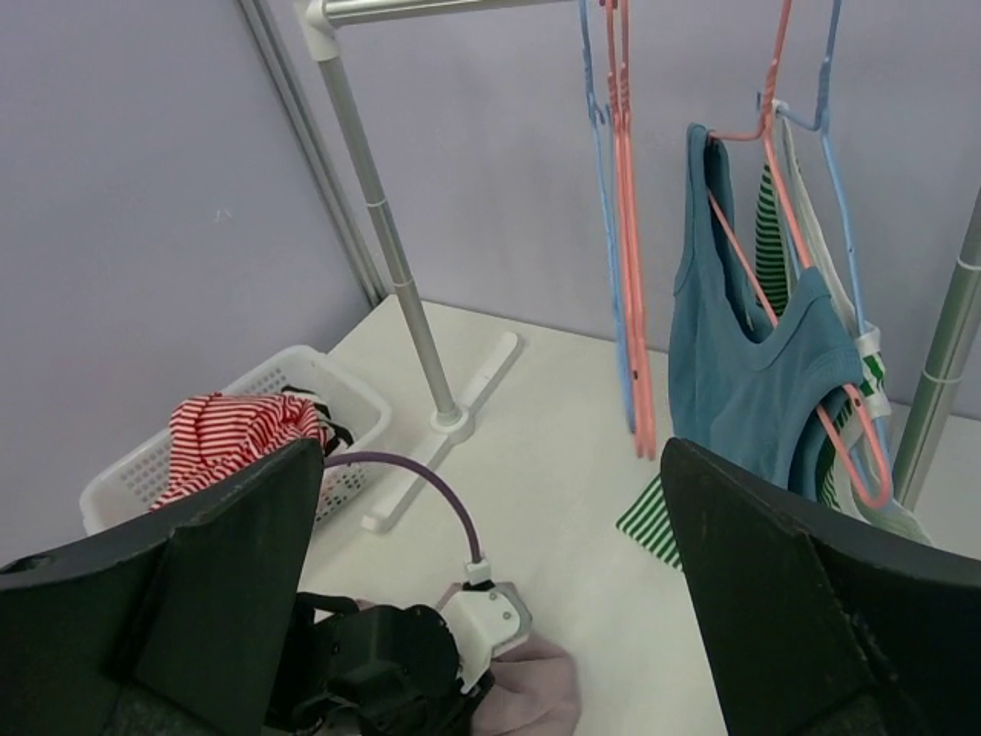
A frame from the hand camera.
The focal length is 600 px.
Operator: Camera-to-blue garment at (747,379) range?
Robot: roughly 46.0 centimetres
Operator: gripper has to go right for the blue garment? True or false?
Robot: true
